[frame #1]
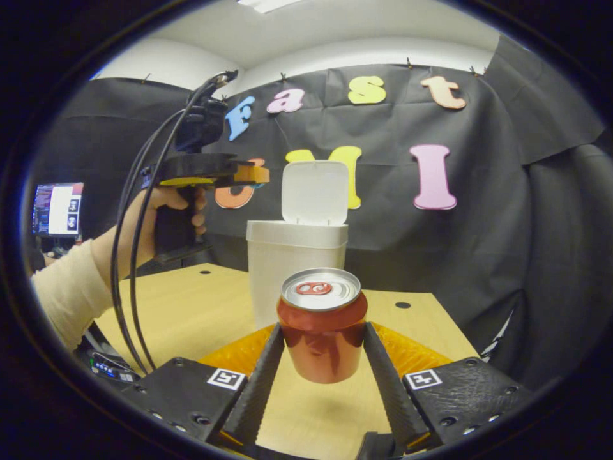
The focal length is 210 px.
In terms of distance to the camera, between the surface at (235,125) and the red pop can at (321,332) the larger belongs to the surface at (235,125).
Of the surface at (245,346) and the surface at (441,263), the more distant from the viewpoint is the surface at (441,263).
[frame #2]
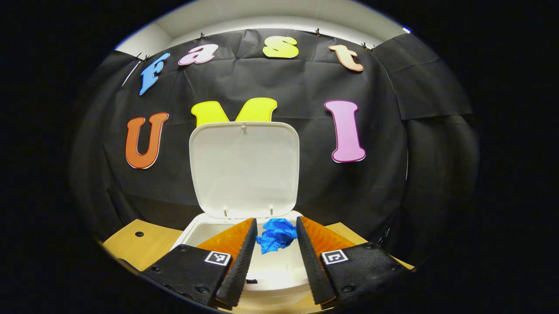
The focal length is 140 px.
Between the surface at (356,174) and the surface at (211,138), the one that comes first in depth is the surface at (211,138).
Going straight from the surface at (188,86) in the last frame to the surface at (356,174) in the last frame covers eighty-five centimetres.
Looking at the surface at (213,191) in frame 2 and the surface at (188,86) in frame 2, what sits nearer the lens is the surface at (213,191) in frame 2.
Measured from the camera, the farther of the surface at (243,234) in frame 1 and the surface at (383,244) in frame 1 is the surface at (243,234) in frame 1.
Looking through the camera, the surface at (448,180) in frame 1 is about sixty-one centimetres away.
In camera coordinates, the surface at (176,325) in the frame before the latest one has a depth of thirty-nine centimetres.
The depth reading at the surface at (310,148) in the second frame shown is sixty centimetres.
